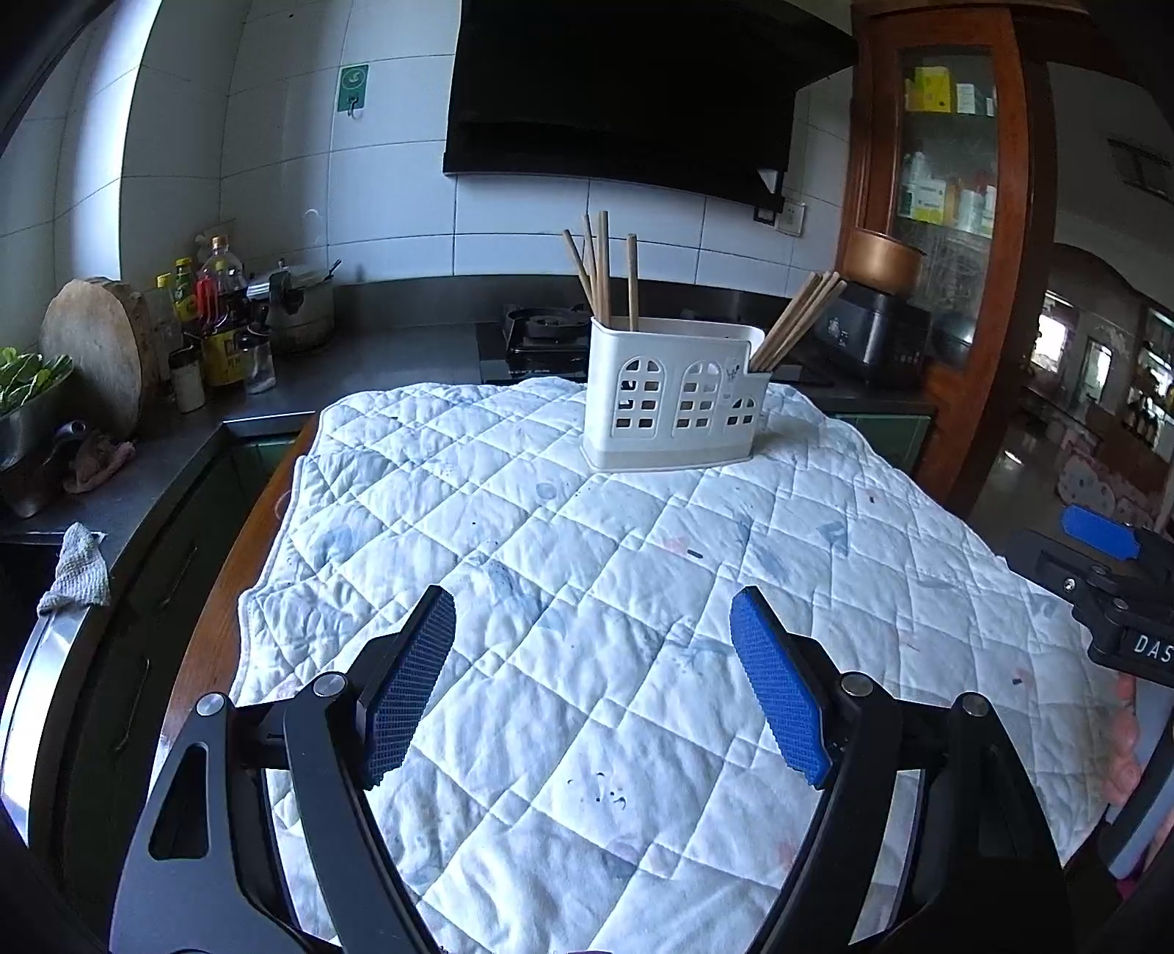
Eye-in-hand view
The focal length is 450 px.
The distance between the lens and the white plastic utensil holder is 16.7 inches.
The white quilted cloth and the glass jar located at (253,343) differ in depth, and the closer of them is the white quilted cloth.
